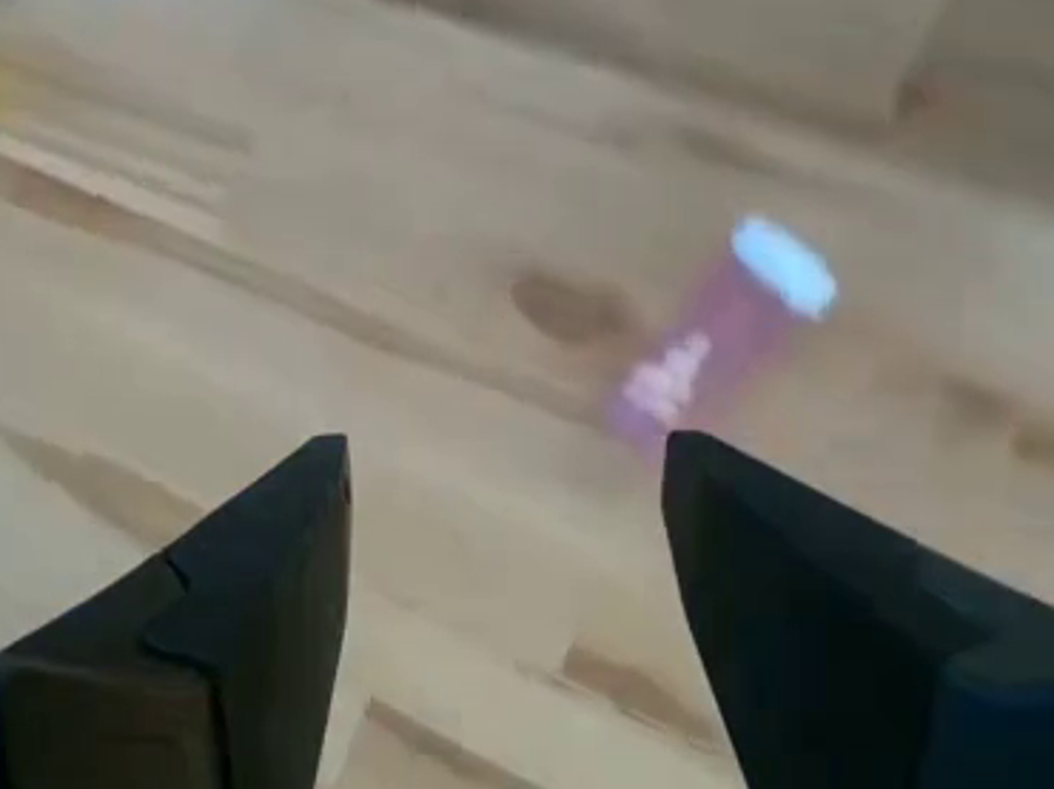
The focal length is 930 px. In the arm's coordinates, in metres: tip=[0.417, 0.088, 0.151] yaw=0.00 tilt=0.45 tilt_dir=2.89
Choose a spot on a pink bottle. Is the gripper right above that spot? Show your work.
Pink bottle: at (767, 291)
Going straight down, the gripper lands at: (721, 255)
Offset right in the picture ≈ 0.012 m
Offset up in the picture ≈ -0.009 m
Picture right, in the arm's axes = (cos(yaw), sin(yaw)) = (cos(0.00), sin(0.00)) = (1.000, 0.000)
Picture up, in the arm's axes = (-sin(yaw), cos(yaw)) = (0.000, 1.000)
Move = offset right × picture right + offset up × picture up = 0.012 × (1.000, 0.000) + (-0.009) × (0.000, 1.000) = (0.012, -0.009) m
New position = tip + move = (0.417, 0.088) + (0.012, -0.009) = (0.429, 0.079) m
Distance to move = √(0.012² + (-0.009)²) = 0.015 m
Lined up (within 0.02 m)? 0.015 < 0.02, so yes
